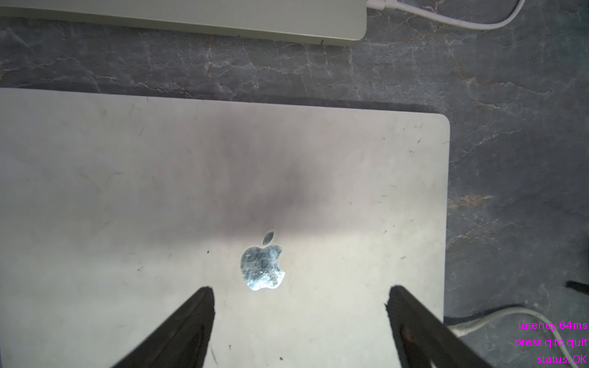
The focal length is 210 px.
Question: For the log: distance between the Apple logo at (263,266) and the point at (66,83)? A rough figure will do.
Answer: 0.17 metres.

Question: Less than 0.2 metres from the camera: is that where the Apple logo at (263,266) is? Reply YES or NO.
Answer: YES.

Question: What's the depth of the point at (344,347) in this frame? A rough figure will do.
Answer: 0.16 metres.

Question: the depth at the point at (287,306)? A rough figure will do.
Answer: 0.15 metres.

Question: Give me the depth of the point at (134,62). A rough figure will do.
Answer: 0.14 metres.

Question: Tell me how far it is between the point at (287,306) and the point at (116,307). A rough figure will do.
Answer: 0.11 metres.

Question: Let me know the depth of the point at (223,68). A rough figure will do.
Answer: 0.15 metres.

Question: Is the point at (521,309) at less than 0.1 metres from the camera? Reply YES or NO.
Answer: NO.

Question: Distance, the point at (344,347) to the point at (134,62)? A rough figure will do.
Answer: 0.24 metres.

